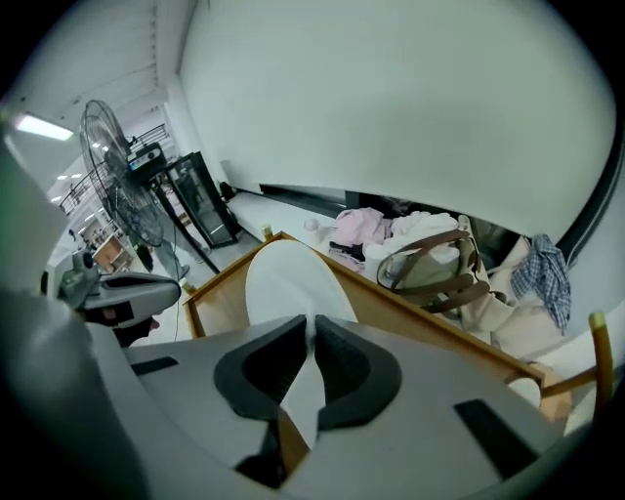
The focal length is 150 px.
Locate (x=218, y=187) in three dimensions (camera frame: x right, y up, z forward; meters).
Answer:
(-1.169, 0.744, 1.551)

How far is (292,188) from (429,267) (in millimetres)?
1155

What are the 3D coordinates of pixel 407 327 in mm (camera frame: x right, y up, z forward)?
(135, -115, 174)

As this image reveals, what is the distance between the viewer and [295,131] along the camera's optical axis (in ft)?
1.815

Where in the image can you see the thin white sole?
(286, 277)

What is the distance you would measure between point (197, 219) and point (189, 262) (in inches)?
21.39

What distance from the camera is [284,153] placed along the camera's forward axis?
2.244 ft

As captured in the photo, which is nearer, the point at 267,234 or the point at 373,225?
the point at 267,234

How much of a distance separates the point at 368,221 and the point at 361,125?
0.365 meters

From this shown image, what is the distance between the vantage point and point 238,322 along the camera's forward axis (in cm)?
22.4

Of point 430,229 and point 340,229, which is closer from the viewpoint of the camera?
point 430,229

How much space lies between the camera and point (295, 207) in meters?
1.098

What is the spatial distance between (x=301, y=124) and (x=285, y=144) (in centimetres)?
14.8

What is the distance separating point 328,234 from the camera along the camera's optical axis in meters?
0.731

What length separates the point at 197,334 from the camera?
19.5 cm

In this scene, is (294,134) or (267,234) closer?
(267,234)

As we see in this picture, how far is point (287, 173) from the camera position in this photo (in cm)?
77.0

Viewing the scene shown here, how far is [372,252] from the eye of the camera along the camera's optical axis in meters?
0.482
